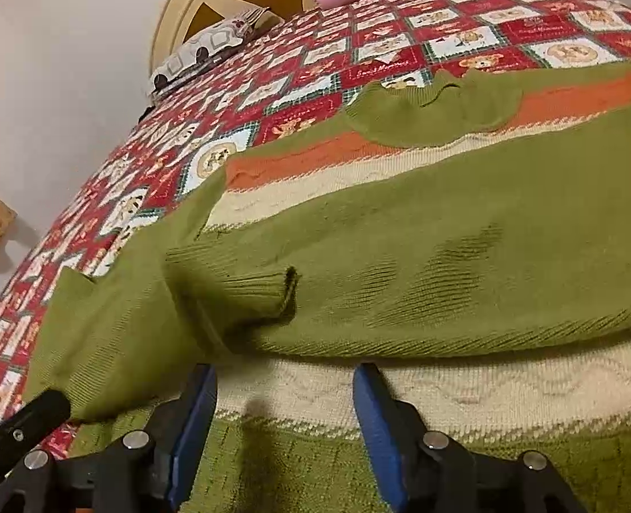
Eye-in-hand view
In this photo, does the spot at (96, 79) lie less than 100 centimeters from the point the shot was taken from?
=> nope
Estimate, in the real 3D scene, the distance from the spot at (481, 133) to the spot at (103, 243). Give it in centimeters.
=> 42.9
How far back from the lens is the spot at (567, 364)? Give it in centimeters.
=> 8.1
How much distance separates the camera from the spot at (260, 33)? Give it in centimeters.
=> 131.5
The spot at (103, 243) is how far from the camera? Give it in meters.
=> 0.392
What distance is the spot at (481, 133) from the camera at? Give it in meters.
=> 0.180
